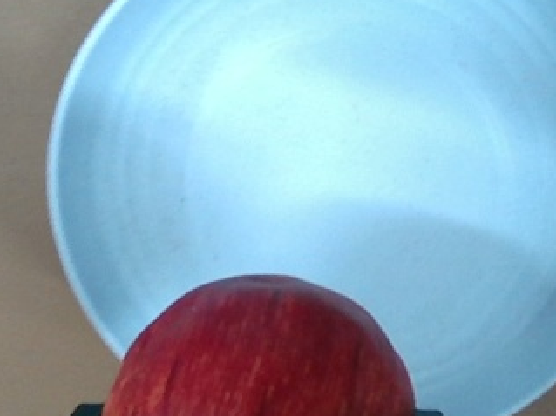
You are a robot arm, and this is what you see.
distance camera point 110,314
From the lens, point 110,314 is about 0.253 m away.
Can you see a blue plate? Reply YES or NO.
YES
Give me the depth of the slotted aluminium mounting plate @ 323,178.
No slotted aluminium mounting plate in view, so I can't say.
